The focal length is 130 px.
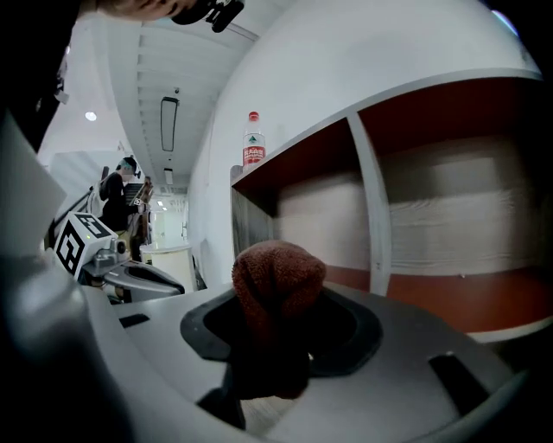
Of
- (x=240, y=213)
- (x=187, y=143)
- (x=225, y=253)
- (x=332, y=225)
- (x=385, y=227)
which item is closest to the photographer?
(x=385, y=227)

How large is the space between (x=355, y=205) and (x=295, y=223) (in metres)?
0.155

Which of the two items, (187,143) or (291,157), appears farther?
(187,143)

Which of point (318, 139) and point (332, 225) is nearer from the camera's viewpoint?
point (318, 139)

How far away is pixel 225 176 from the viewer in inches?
29.98

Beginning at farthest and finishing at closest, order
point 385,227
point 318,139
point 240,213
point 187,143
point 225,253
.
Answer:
point 187,143, point 225,253, point 240,213, point 318,139, point 385,227

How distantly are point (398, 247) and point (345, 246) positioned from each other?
3.86 inches

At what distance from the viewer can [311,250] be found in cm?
30.1

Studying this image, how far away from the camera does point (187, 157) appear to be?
254.4 cm

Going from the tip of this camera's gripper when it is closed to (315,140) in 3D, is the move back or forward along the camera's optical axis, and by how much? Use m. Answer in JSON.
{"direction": "forward", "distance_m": 0.045}

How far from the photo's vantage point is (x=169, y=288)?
137 millimetres

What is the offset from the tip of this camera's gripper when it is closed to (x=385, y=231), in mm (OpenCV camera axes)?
(120, -39, 9)

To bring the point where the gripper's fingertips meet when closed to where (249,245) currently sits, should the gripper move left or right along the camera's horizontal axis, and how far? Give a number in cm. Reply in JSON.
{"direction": "left", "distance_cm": 7.4}

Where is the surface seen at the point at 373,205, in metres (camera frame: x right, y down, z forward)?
(0.081, -0.011, 0.097)

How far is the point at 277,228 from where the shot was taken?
39.1 centimetres

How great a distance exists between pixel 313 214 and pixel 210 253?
1169mm

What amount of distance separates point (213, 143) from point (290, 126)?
1100 millimetres

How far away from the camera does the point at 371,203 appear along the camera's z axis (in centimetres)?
9.8

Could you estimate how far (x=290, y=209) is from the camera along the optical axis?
35.1 cm

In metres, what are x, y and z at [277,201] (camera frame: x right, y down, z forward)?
(-0.003, -0.052, 0.389)

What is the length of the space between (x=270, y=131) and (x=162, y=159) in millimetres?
3406

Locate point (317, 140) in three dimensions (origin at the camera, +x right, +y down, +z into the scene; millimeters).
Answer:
(50, -101, 152)

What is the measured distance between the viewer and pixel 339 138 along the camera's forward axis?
14.6 cm

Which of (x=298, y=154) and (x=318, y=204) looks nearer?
(x=298, y=154)

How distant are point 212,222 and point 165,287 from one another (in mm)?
996

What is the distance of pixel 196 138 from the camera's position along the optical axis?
195.9 centimetres

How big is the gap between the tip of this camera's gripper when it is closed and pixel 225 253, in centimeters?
78.7
